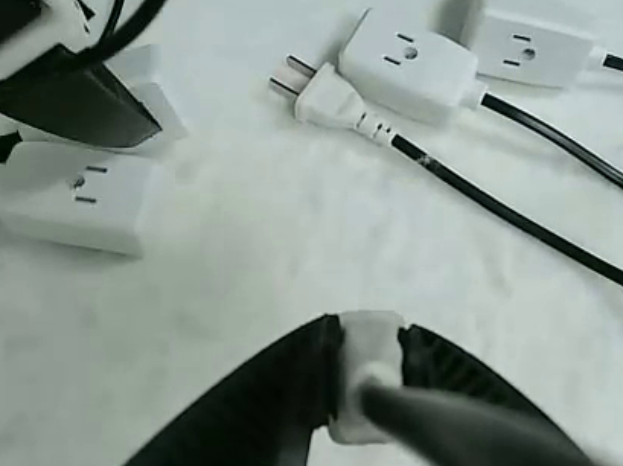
(1) How wide does the boxy socket measure, in inches?
Solution: It's about 1.3 inches across.
(2) I need the length of the boxy socket. In inches, please.
Solution: Best guess, 2.0 inches.
(3) How much distance separates the camera from the boxy socket, in inches?
Solution: Its depth is about 10.2 inches.
(4) Say the depth of the small white held plug. In inches, please.
Solution: That's 4.4 inches.
